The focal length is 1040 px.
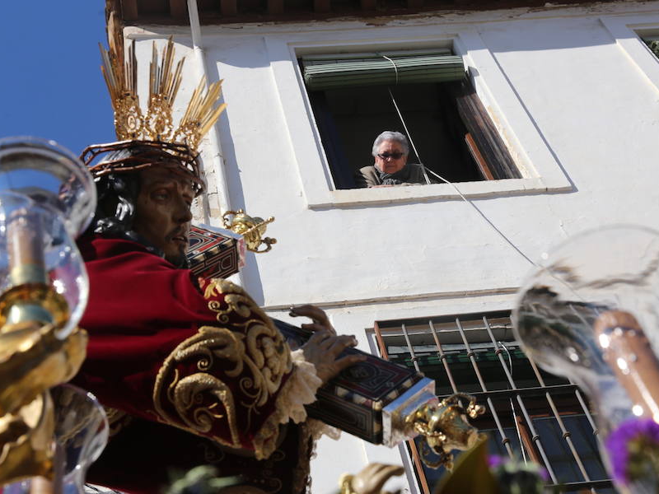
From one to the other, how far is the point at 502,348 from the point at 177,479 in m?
3.83

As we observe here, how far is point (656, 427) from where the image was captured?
5.47 feet

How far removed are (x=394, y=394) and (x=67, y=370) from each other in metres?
1.73

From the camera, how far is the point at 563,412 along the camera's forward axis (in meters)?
5.03

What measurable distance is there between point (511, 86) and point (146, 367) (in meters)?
5.17

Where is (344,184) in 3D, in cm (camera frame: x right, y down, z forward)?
(10, -41, 680)

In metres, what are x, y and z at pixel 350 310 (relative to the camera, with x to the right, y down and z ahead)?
(0.11, 0.34, 5.49)

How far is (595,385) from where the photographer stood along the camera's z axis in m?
1.85

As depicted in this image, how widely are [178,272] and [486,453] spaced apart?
1.67 m

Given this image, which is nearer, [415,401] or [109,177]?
[415,401]

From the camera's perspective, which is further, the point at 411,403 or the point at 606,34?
the point at 606,34

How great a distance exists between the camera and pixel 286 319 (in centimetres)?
536

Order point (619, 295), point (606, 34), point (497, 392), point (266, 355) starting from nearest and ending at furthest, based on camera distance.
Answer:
point (619, 295) < point (266, 355) < point (497, 392) < point (606, 34)

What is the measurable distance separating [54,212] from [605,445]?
1.04m

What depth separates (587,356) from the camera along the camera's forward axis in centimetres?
187

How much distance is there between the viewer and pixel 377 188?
644cm

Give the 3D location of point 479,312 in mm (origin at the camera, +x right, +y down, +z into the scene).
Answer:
(793, 345, 5512)

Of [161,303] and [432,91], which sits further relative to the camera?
[432,91]

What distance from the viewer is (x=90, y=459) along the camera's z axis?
2.08 meters

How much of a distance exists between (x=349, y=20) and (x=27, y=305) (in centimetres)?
692

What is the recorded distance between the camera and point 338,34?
8.16 m

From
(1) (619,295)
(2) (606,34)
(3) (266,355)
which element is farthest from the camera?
(2) (606,34)

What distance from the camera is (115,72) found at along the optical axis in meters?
4.60
